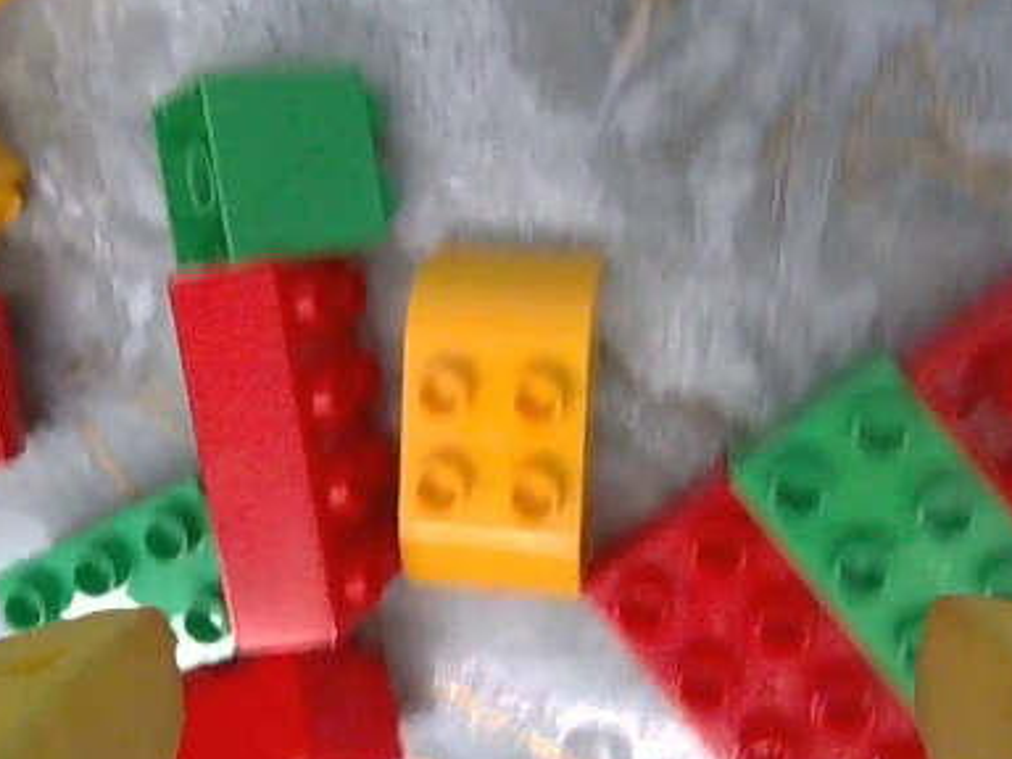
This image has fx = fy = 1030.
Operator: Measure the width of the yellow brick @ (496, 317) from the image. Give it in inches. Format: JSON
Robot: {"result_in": 1.2}
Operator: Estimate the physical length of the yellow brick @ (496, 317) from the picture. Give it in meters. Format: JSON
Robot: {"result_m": 0.060}
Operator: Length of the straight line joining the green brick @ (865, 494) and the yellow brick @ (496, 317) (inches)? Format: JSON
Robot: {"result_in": 2.6}
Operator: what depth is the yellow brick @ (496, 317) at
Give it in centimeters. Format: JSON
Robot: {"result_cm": 17.3}
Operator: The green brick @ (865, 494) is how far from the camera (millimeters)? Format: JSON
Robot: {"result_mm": 163}
